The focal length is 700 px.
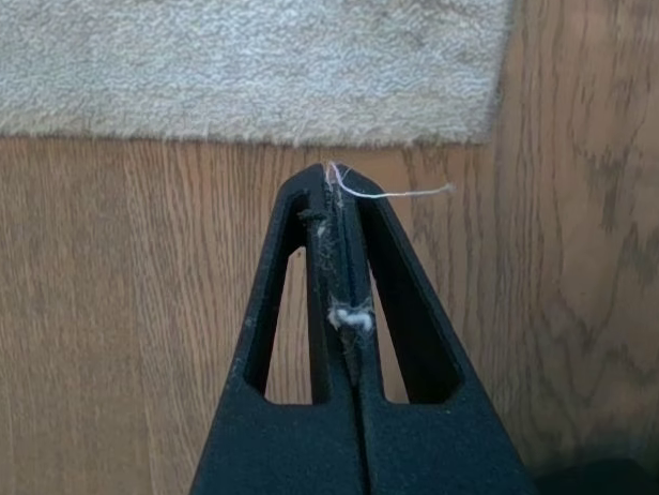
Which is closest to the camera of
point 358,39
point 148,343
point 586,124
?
point 358,39

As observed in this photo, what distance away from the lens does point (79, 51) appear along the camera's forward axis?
40.4 centimetres

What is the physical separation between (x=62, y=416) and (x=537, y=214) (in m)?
0.390

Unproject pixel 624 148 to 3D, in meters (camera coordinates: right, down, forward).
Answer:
(0.187, -0.064, 0.458)

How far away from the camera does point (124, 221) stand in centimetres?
46.4

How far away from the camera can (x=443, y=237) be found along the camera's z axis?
1.576 ft

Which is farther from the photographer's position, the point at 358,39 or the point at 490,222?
the point at 490,222

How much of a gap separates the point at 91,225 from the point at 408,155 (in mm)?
220

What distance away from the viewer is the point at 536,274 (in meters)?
0.496

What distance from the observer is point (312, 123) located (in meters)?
0.418

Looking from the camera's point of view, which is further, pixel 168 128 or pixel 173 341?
pixel 173 341

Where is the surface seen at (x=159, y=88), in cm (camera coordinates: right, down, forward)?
(-10.5, -9.7, 41.3)

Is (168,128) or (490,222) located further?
(490,222)

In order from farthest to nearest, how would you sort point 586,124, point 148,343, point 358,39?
1. point 148,343
2. point 586,124
3. point 358,39

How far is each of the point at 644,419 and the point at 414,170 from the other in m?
0.277

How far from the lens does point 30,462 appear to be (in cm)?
55.7

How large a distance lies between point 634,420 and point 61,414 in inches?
17.62

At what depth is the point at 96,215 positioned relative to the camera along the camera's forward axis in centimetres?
46.2

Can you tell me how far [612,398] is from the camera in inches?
21.46

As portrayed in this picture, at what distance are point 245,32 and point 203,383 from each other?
26.6 cm

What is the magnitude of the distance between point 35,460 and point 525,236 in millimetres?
426

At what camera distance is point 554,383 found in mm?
537

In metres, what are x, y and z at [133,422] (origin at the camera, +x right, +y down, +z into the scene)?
(-0.158, 0.140, 0.541)
